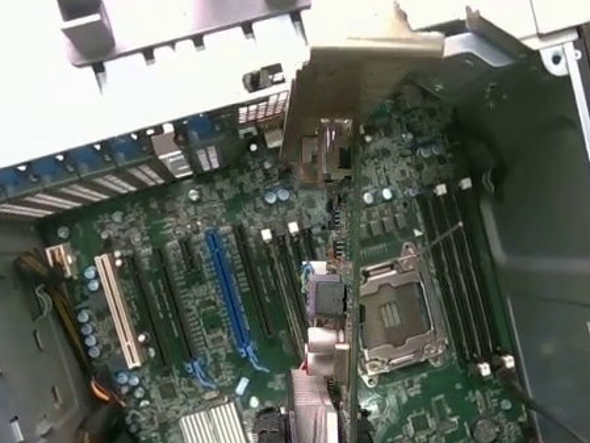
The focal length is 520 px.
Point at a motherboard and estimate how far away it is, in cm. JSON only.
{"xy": [197, 285], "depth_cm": 39.1}
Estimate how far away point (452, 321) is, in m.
0.41
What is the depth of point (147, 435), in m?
0.39
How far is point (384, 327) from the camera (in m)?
0.40
